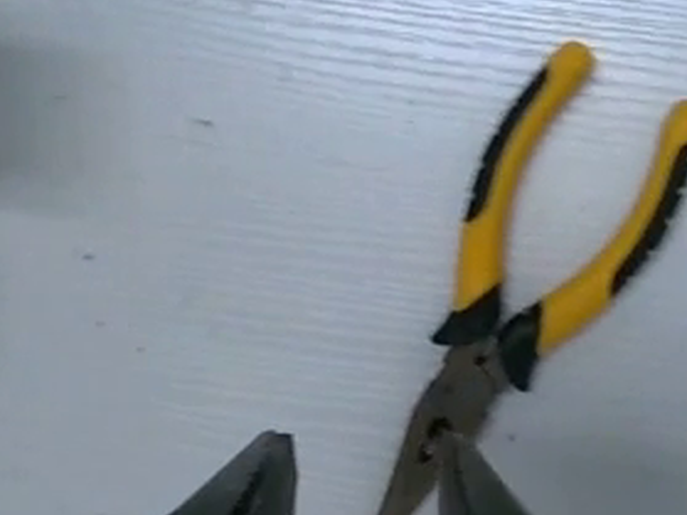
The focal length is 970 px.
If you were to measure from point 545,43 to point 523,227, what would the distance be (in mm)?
55

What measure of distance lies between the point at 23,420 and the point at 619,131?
0.225m

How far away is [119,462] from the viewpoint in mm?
338

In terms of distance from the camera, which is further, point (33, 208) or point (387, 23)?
point (33, 208)

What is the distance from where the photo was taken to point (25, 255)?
1.107ft

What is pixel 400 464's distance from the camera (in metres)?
0.304

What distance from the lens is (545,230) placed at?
0.962 ft

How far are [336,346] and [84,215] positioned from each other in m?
0.095

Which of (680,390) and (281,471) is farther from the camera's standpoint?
(680,390)

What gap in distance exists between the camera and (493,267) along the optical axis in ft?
0.941

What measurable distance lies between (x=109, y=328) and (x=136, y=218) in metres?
0.039

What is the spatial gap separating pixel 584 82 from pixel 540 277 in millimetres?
59

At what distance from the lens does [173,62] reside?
317 mm

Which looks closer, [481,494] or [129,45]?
[481,494]

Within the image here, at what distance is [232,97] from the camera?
1.029 feet

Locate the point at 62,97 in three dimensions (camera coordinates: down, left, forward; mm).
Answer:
(-52, 92, 328)

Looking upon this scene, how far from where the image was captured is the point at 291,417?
32.0 cm

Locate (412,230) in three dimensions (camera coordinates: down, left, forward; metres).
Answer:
(-0.008, -0.022, 0.304)

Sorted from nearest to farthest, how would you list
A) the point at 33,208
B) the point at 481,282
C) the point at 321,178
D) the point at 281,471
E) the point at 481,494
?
1. the point at 481,494
2. the point at 281,471
3. the point at 481,282
4. the point at 321,178
5. the point at 33,208

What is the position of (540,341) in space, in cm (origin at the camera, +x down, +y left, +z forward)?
(2.5, -5.9, 28.4)

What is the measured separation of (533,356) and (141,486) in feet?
0.478

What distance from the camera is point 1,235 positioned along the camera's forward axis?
33.9cm

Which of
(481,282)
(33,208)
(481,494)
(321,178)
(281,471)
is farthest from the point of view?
(33,208)
